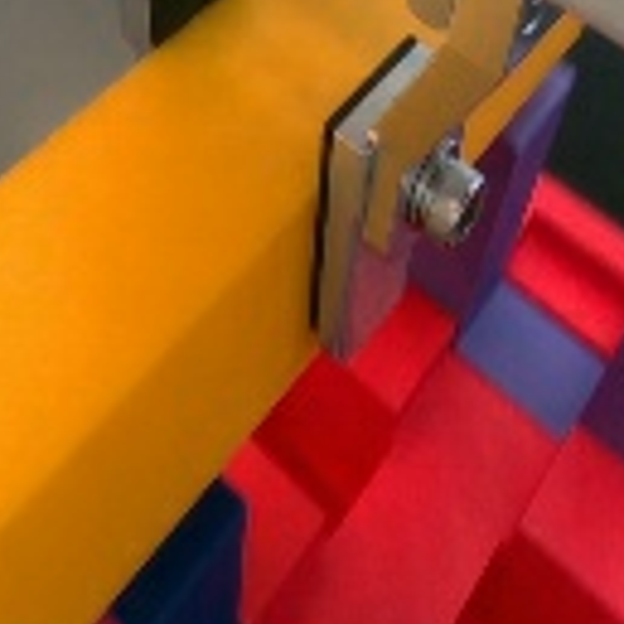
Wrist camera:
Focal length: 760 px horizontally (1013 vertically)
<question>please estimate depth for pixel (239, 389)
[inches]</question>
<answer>That's 4.8 in.</answer>
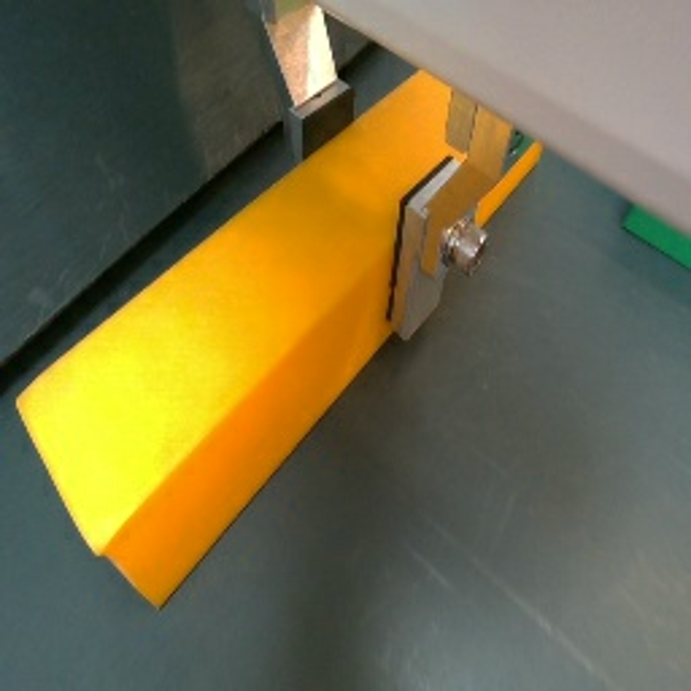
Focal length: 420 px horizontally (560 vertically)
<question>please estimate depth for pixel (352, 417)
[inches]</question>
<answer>That's 5.3 in.</answer>
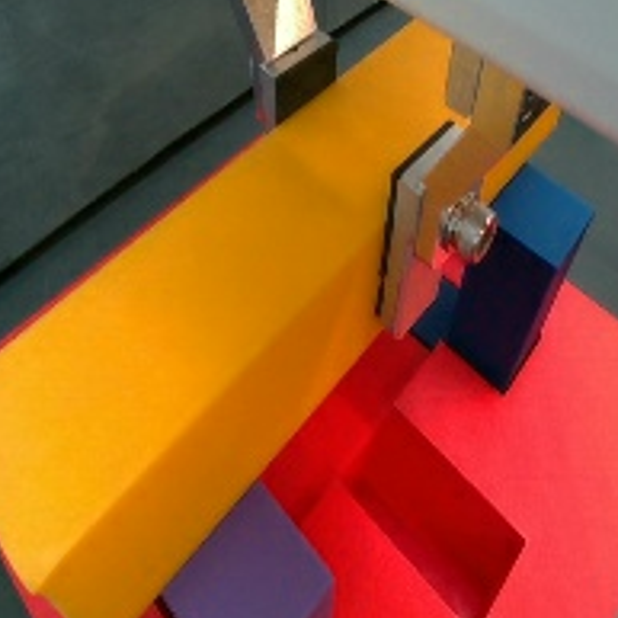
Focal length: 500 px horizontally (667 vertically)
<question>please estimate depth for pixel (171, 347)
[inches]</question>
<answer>That's 3.9 in.</answer>
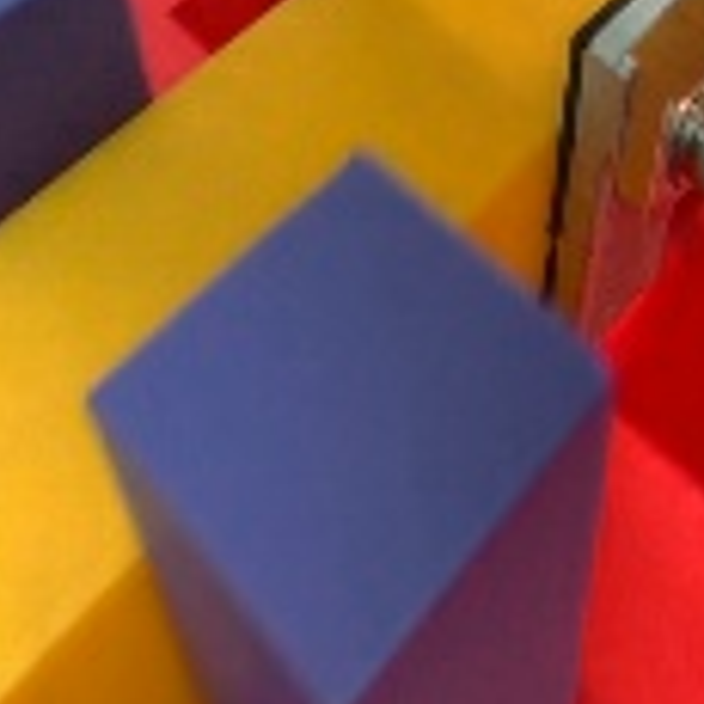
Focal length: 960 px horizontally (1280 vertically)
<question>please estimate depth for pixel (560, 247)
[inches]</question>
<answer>That's 4.9 in.</answer>
